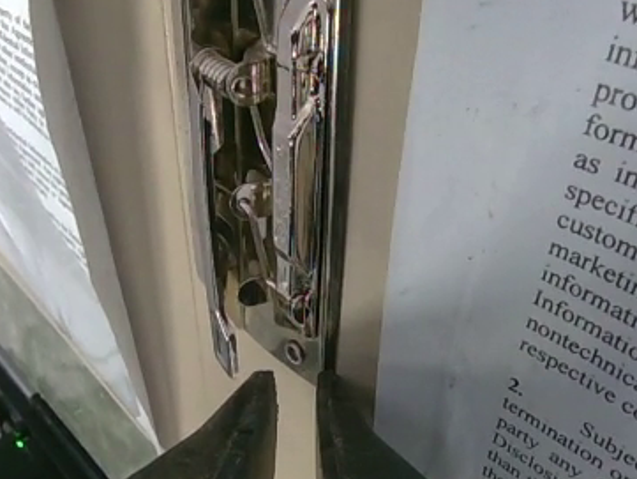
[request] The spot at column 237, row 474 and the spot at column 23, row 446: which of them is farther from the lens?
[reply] the spot at column 23, row 446
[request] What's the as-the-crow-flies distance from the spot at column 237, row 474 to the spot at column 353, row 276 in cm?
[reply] 4.9 centimetres
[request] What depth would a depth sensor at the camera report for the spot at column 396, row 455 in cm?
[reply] 9.4 centimetres
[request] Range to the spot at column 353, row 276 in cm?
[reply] 12.8 centimetres
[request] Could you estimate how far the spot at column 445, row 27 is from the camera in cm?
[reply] 9.4 centimetres
